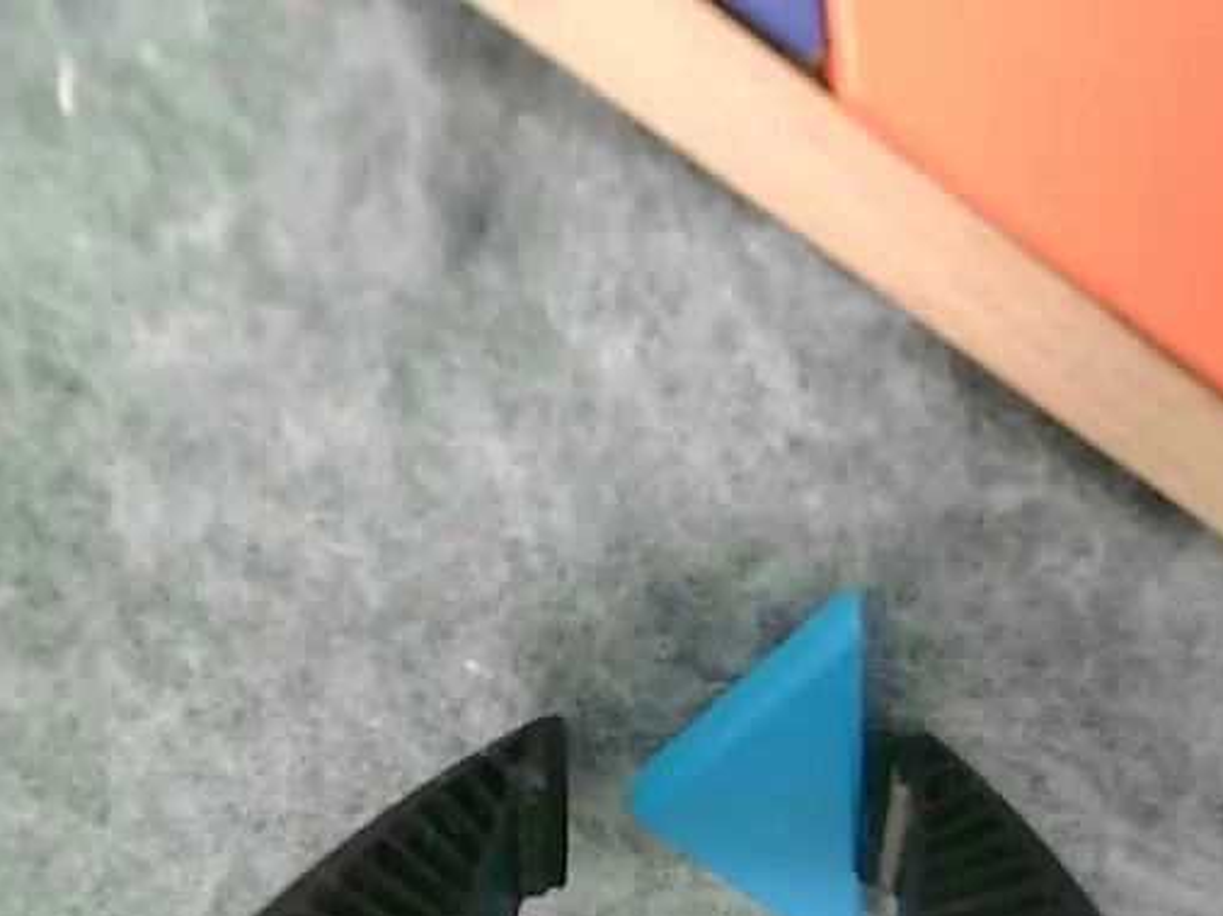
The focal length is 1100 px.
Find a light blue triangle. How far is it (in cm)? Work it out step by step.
Pixel: (776, 788)
Edge pixels: (633, 777), (863, 777)
Apparent size = 863 - 633 = 230 px
Physical size ≈ 2.5 cm
Depth = focal length * physical size / apparent size = 1100 * 2.5 / 230 = 12.0 cm
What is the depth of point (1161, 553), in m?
0.111
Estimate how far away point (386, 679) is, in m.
0.120
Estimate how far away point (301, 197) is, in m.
0.099
